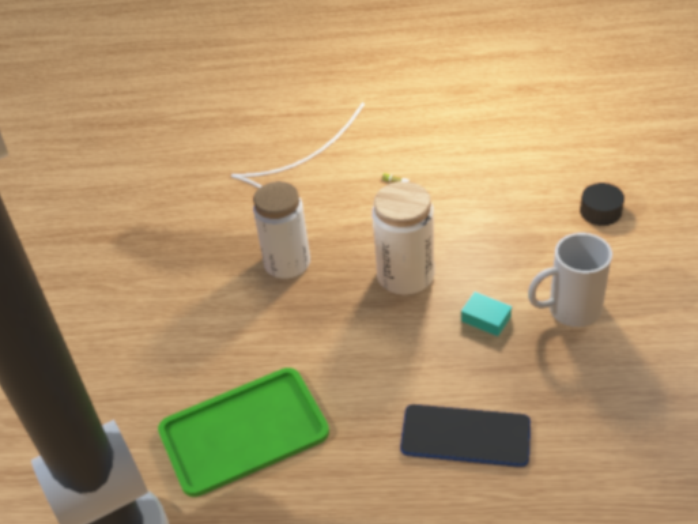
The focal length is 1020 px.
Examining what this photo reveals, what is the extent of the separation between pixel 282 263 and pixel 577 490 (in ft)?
1.624

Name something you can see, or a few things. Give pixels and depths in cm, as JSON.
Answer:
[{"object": "mug", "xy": [576, 287], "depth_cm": 129.0}, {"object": "jar", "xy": [280, 229], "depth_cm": 136.0}]

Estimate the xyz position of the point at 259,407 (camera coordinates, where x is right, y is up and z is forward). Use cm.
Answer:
(-11.4, -18.5, 128.7)

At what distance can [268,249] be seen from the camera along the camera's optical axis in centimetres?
139.5

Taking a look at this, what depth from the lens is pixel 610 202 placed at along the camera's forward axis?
1.452 meters

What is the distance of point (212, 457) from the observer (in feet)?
4.068

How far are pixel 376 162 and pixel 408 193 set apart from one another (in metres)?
0.275

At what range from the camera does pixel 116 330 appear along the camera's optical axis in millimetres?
1396

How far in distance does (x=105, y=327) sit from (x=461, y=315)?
0.491 meters

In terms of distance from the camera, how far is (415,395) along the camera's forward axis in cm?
128.7

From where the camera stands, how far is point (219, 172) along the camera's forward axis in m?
1.604

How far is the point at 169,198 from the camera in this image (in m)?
1.572

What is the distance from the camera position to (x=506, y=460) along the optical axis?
1.205m

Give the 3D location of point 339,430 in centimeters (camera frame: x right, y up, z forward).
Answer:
(-1.2, -20.9, 125.9)
